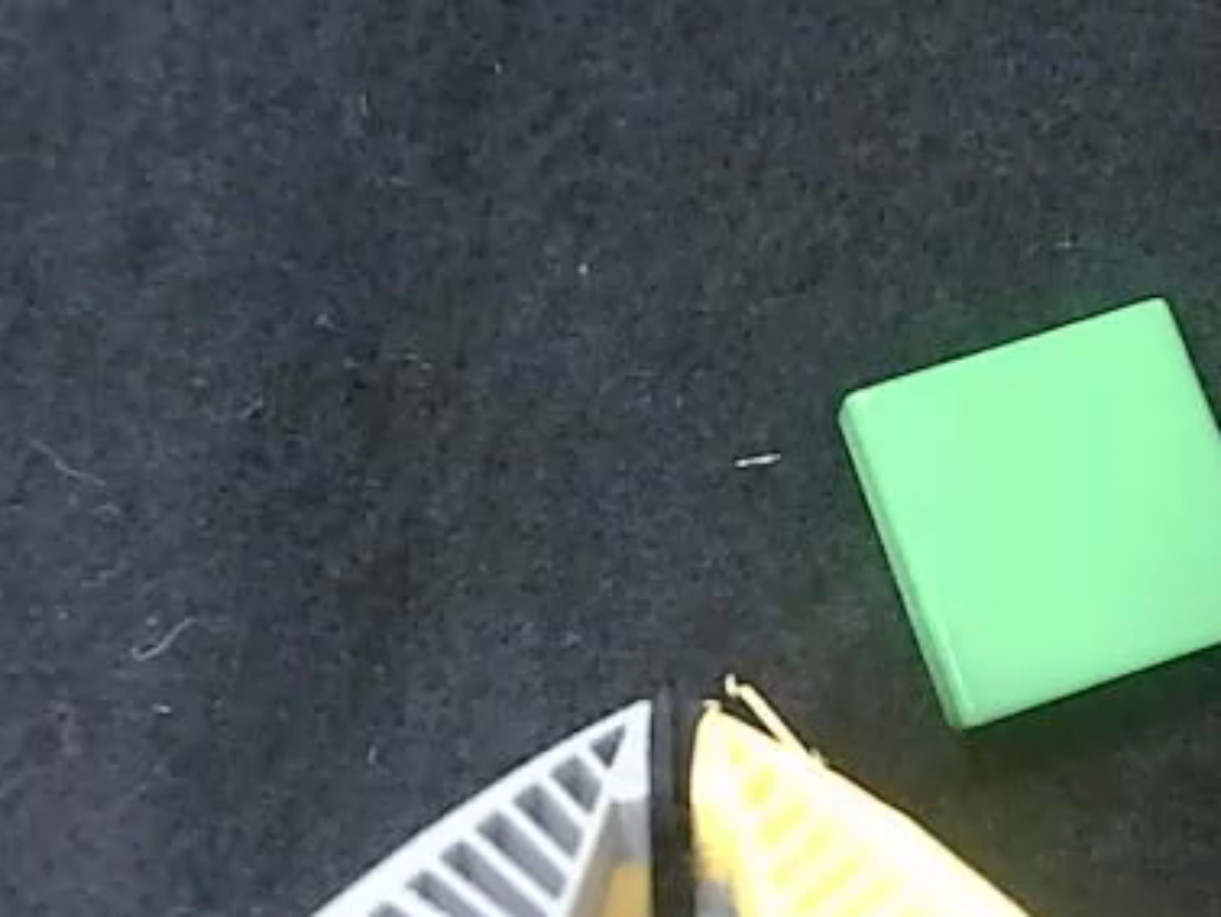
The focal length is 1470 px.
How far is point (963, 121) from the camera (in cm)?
16.0
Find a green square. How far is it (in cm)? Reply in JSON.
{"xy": [1063, 513], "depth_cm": 14.5}
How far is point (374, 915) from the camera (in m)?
0.103
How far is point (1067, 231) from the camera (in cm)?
15.9
